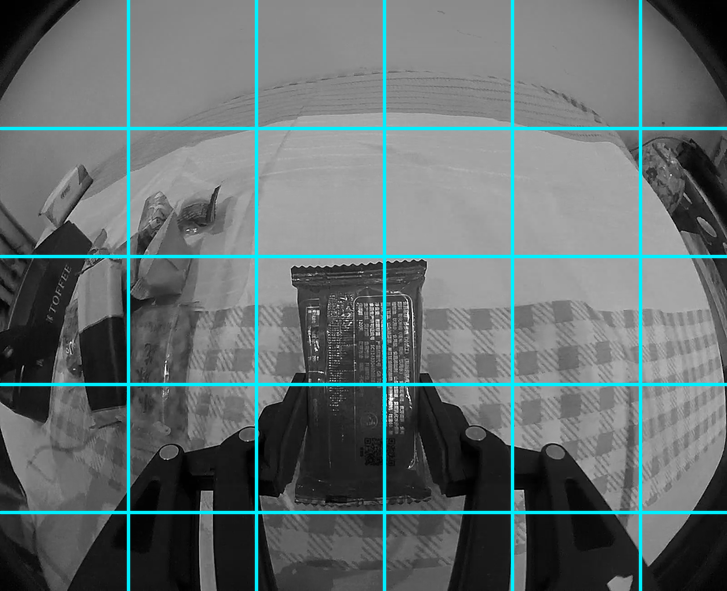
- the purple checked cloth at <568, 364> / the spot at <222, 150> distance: 36.2 centimeters.
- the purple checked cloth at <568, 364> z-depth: 11.5 centimeters.
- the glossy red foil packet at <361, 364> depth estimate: 10.3 centimeters.
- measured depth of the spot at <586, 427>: 9.9 centimeters.
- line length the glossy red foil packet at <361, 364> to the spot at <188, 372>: 10.8 centimeters.
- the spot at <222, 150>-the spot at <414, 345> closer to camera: The spot at <414, 345>.
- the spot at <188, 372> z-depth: 13.9 centimeters.
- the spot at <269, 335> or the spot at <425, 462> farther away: The spot at <269, 335>.
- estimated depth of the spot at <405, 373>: 10.2 centimeters.
